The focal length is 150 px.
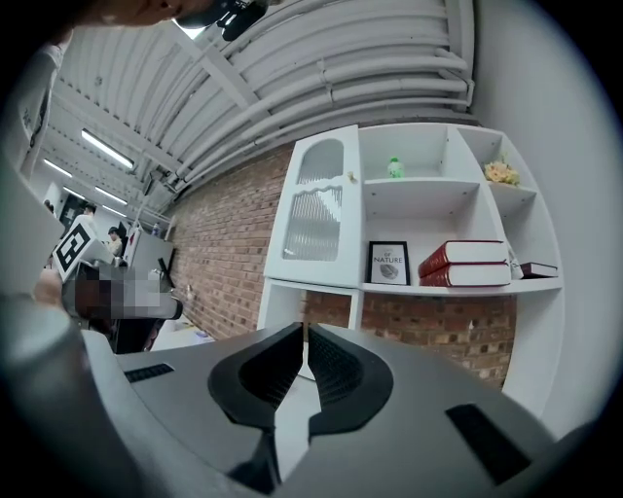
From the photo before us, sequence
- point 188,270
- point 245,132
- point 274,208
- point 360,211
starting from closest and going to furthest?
point 360,211
point 274,208
point 245,132
point 188,270

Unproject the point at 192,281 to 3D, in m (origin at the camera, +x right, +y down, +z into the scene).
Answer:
(-1.179, 0.316, 1.232)

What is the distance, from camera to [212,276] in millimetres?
1092

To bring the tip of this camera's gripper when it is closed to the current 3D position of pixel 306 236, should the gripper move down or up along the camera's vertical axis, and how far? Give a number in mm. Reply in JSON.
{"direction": "up", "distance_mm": 94}

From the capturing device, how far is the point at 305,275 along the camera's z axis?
40.1 cm

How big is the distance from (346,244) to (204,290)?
4.221 feet

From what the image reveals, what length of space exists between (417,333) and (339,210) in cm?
56.5

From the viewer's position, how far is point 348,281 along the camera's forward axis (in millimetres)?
345

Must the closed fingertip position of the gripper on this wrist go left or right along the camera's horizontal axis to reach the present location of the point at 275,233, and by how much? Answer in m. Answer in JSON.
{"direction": "left", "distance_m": 0.108}

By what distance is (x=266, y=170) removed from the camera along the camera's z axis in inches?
47.46

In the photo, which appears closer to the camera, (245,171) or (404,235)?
(404,235)

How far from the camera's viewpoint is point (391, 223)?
571 millimetres

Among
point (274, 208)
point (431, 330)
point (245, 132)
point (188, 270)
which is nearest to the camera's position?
point (431, 330)

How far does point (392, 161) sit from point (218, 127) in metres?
2.05

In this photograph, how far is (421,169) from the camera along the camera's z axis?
1.887 feet

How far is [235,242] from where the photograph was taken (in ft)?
3.53

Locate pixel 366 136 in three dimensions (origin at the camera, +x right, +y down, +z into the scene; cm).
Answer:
(24.7, -49.5, 52.2)

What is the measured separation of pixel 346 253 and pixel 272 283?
254 millimetres

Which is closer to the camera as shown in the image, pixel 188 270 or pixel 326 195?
pixel 326 195

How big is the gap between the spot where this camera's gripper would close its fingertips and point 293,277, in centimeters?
31.3

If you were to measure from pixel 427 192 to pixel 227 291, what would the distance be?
124.1cm

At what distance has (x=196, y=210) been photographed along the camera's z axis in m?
1.69

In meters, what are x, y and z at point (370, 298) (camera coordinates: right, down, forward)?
(0.259, 0.204, 0.583)

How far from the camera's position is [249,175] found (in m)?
1.31

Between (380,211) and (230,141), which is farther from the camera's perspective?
(230,141)

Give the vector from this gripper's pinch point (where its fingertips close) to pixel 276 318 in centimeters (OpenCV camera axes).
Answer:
(-10.9, 19.0, 38.1)

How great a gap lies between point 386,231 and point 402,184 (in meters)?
0.23
